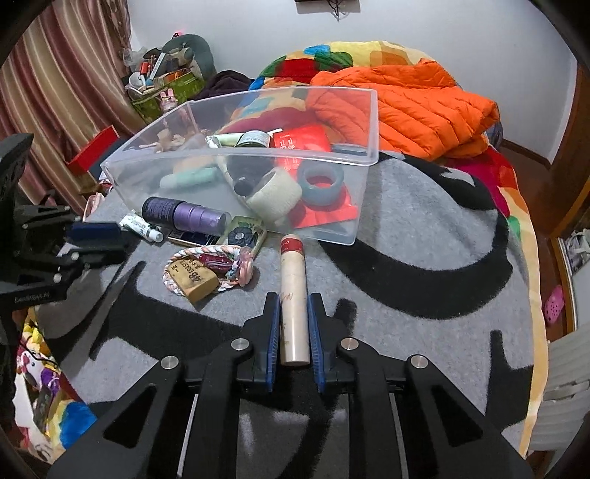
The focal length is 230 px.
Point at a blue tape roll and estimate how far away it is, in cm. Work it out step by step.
Pixel: (314, 195)
Opposite edges: (298, 183), (343, 183)
Span in pixels = 343 - 298 = 45 px
Physical span: about 2.5 cm
Depth = focal length * physical span / span in pixels = 230 * 2.5 / 45 = 12.8 cm
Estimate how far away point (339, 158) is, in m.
0.105
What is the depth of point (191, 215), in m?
0.162
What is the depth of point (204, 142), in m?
0.304
